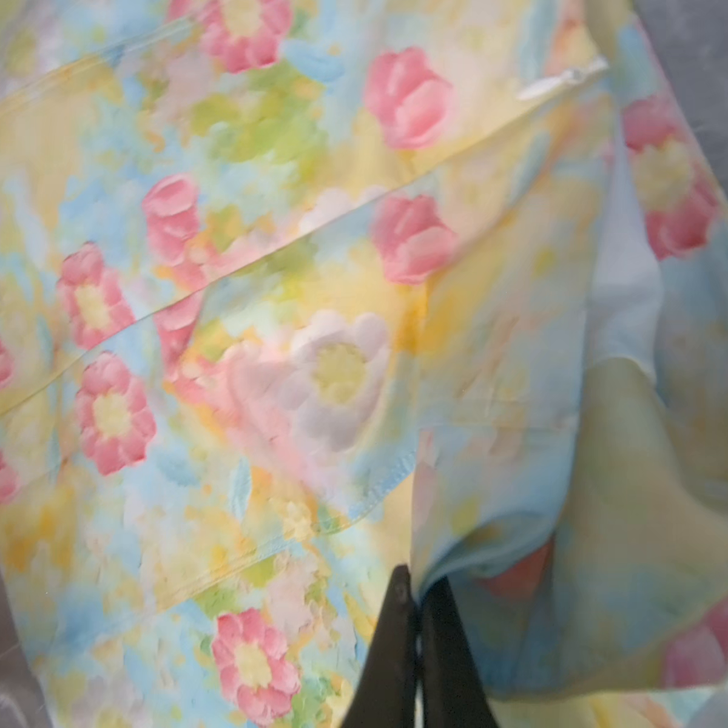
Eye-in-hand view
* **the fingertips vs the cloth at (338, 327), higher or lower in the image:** lower
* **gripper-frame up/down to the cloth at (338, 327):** up: 0.024 m
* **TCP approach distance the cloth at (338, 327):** 0.086 m
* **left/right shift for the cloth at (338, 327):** left: 0.030 m
